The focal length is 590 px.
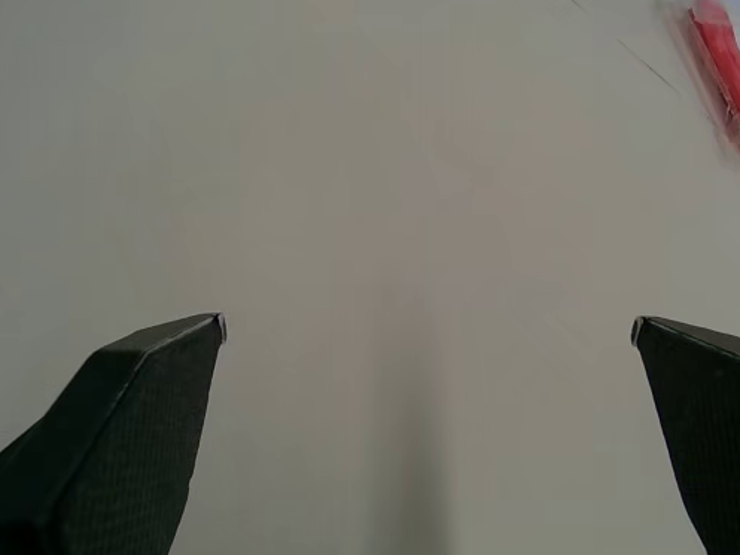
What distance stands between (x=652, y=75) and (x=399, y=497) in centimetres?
31.6

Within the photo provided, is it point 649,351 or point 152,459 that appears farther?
point 649,351

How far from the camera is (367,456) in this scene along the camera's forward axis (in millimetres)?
145

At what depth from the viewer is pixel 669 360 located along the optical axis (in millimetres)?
88

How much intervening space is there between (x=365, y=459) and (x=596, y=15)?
35.7cm

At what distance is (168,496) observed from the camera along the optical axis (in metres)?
0.077

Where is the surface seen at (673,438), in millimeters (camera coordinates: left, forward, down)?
(-45, 85, 24)

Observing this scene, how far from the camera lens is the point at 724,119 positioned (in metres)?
0.338

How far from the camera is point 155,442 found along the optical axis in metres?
0.073

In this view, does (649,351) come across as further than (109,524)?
Yes

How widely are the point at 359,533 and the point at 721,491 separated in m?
0.081

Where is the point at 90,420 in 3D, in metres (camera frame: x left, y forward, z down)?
(0.029, 0.063, 0.015)

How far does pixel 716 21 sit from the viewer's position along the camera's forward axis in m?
0.395

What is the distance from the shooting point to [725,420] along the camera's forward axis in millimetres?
72

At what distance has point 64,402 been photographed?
6.6 cm

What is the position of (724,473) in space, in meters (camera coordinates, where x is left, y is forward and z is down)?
(-0.044, 0.072, 0.025)

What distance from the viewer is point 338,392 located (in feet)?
0.505

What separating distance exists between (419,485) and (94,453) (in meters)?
0.098

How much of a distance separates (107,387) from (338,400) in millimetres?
89
